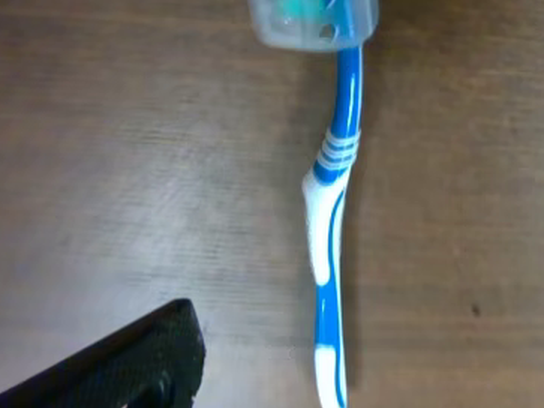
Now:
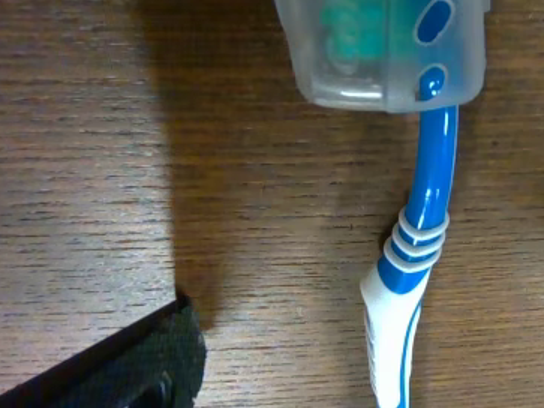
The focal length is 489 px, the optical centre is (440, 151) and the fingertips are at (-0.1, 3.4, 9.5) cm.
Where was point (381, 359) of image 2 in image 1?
[315, 238]
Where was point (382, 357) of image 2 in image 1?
[316, 237]
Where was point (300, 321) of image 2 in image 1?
[262, 214]
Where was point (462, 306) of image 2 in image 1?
[384, 214]
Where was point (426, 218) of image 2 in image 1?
[344, 128]
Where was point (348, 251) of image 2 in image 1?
[297, 160]
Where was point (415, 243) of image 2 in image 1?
[337, 149]
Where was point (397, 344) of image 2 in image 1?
[326, 224]
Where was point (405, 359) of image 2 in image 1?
[332, 237]
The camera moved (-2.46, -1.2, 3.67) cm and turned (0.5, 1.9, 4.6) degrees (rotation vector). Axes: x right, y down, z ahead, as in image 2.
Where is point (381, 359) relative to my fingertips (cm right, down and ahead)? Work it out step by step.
Same point in image 1: (315, 238)
Lens distortion: small
Corrected for the turn = (315, 238) rotated by (-0.5, -1.9, -4.6) degrees = (305, 254)
Disparity in y = 254 - 359 = -105 px
Pixels from centre = 254 - 151 = 103 px
Depth = (focal length × move down - pixels from centre × move ahead) / disparity = (489 × (-1.2) - 103 × 3.67) / (-105) = (-586.8 - 378.01) / (-105) = -964.81 / (-105) = 9.2 cm
Right of the camera = (x - centre x) × depth / focal length = (381 - 440) × 9.2 / 489 = -1.1 cm
Down from the camera = (y - centre y) × depth / focal length = (359 - 151) × 9.2 / 489 = 3.9 cm
Offset = (right, down, depth) - fingertips = (-1.1, 3.9, 9.2) - (-0.1, 3.4, 9.5) = (-1.0, 0.5, -0.3) cm
Is that point where the fingertips would close? yes
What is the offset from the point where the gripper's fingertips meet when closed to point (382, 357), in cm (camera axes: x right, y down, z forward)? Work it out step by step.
Same point in image 1: (316, 237)
Lens distortion: small
Corrected for the turn = (316, 237) rotated by (-0.5, -1.9, -4.6) degrees = (306, 253)
Disparity in y = 253 - 357 = -104 px
Pixels from centre = 253 - 151 = 102 px
Depth = (focal length × move down - pixels from centre × move ahead) / disparity = (489 × (-1.2) - 102 × 3.67) / (-104) = (-586.8 - 374.34) / (-104) = -961.14 / (-104) = 9.2 cm
Right of the camera = (x - centre x) × depth / focal length = (382 - 440) × 9.2 / 489 = -1.1 cm
Down from the camera = (y - centre y) × depth / focal length = (357 - 151) × 9.2 / 489 = 3.9 cm
Offset = (right, down, depth) - fingertips = (-1.1, 3.9, 9.2) - (-0.1, 3.4, 9.5) = (-1.0, 0.5, -0.3) cm
Is that point where the fingertips would close? yes
